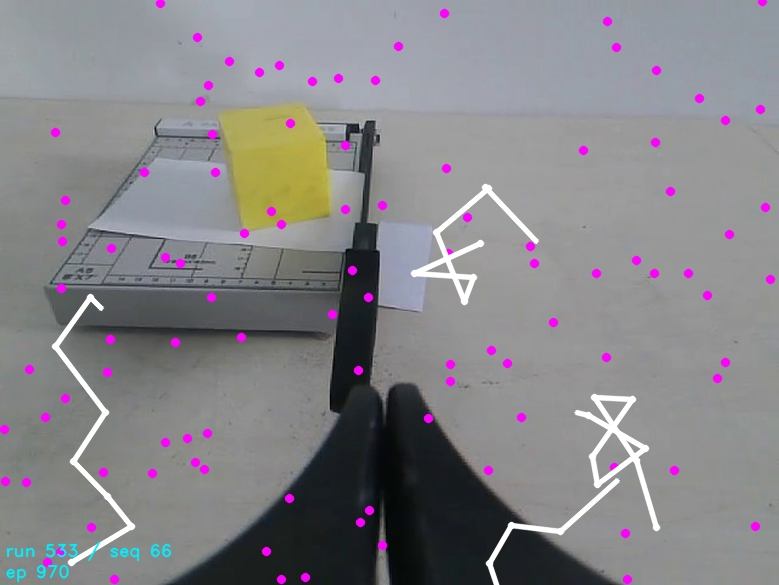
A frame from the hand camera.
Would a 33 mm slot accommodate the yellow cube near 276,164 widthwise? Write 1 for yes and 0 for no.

0

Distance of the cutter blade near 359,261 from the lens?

About 327 mm from the camera.

